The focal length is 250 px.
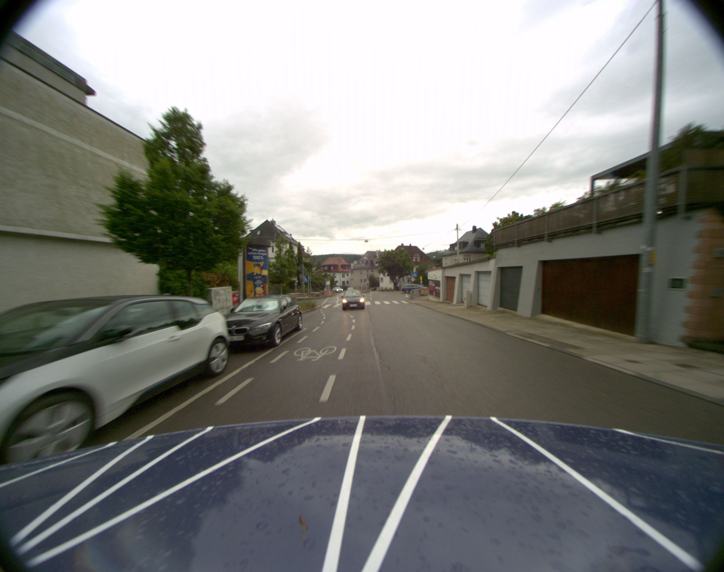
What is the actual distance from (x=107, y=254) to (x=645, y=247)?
15.9 m

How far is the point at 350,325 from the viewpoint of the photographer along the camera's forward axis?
11.1m

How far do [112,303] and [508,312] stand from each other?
16.9 meters

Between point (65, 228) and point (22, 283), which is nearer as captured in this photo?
point (22, 283)

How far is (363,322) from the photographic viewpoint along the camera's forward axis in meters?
12.2

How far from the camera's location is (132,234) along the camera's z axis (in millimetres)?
7017

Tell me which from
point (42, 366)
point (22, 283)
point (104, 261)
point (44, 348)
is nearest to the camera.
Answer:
point (42, 366)

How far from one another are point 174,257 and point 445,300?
21.4m

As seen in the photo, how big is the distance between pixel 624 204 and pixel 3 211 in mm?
15842

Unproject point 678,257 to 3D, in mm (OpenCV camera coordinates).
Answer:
(7070, -715, 5714)

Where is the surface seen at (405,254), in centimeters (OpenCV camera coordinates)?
(1026, -844, 6155)

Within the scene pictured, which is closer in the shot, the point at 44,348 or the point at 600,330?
the point at 44,348

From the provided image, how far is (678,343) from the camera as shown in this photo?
221 inches

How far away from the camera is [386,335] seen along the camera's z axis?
28.5 feet

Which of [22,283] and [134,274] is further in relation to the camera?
[134,274]

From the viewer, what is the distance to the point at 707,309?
17.3 ft

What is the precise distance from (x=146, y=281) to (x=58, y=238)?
330 cm

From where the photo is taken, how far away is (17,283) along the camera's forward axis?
6615 mm

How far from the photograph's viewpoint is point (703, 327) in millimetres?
5328

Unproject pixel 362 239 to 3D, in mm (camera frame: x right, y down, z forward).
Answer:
(-63, -5585, 28948)

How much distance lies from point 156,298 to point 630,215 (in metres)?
16.6

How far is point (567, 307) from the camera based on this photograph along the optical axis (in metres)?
9.33

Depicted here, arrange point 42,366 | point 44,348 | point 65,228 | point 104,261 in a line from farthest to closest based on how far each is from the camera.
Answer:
1. point 104,261
2. point 65,228
3. point 44,348
4. point 42,366
